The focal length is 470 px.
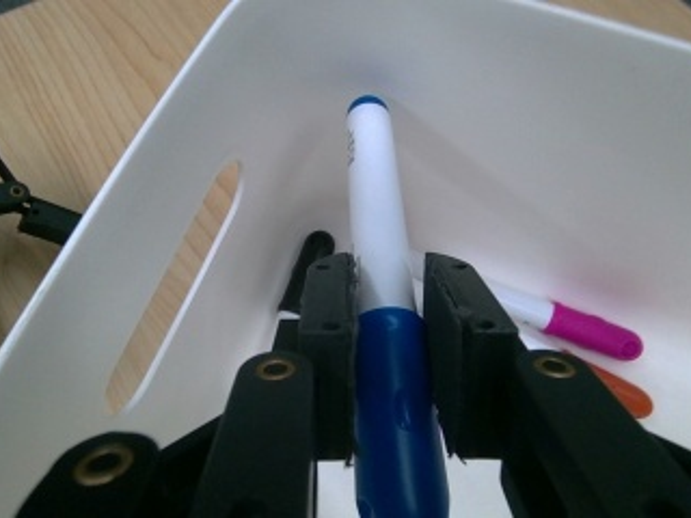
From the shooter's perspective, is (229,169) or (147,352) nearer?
(147,352)

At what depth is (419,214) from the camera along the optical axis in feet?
0.76

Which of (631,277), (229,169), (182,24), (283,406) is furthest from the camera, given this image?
(182,24)

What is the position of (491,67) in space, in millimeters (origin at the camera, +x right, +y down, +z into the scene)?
(44, -58, 142)

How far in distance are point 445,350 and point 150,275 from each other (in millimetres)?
79

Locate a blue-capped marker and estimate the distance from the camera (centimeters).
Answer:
(381, 292), 9.7 centimeters

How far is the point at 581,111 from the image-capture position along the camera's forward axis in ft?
0.48

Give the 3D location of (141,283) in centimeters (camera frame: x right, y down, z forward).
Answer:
(-5.1, 0.6, 11.7)

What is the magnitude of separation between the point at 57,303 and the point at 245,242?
0.09 metres

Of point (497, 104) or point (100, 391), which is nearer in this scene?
point (100, 391)

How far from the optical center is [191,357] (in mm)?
164

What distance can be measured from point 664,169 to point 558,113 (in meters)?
0.04

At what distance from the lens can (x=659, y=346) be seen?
0.24 m

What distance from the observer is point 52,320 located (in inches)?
3.57

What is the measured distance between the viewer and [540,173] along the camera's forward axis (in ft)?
0.58

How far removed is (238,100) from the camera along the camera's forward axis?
0.13 meters

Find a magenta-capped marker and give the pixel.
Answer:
(584, 329)

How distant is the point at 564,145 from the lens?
0.16 metres

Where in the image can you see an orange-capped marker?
[620, 391]
